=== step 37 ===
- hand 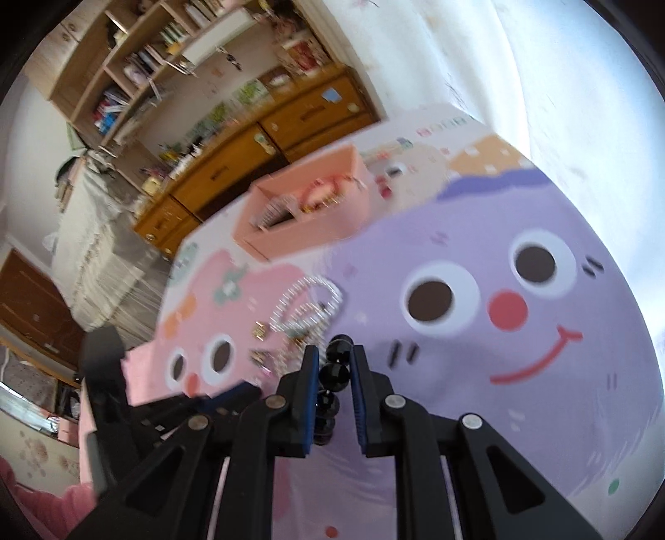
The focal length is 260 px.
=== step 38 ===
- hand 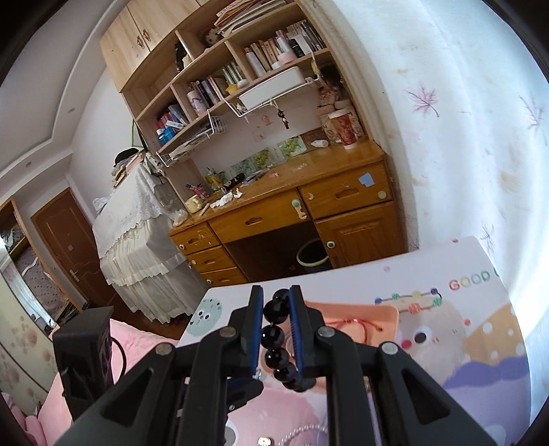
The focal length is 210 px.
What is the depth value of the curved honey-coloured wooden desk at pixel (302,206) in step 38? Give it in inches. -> 31.9 inches
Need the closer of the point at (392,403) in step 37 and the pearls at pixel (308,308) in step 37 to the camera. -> the point at (392,403) in step 37
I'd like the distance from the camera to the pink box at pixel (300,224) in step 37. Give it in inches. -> 10.3 inches
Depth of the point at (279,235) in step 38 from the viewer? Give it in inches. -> 55.3 inches
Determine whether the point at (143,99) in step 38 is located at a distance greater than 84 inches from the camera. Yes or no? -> no
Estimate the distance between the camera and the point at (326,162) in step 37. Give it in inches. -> 12.7 inches
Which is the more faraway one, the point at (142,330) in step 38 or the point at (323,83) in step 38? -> the point at (142,330) in step 38
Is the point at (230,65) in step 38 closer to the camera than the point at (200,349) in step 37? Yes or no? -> no
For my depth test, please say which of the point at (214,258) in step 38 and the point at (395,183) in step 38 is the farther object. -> the point at (214,258) in step 38
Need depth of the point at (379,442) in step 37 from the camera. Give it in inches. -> 2.4 inches
